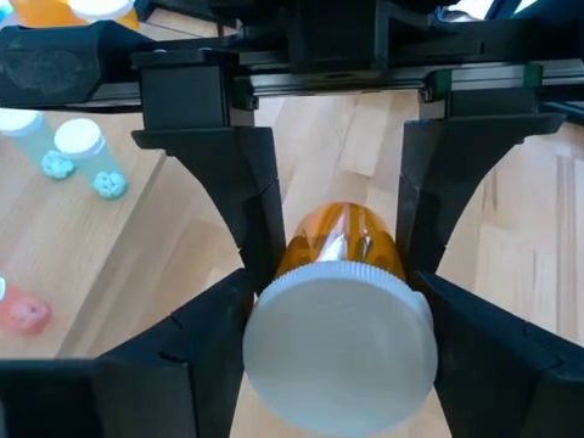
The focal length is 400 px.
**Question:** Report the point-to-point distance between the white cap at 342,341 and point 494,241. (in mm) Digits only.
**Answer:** 450

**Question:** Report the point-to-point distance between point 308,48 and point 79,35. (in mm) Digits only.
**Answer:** 65

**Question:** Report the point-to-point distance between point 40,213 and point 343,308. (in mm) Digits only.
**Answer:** 293

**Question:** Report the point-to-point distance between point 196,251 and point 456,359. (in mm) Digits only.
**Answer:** 391

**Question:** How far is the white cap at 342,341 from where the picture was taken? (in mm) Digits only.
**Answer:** 90

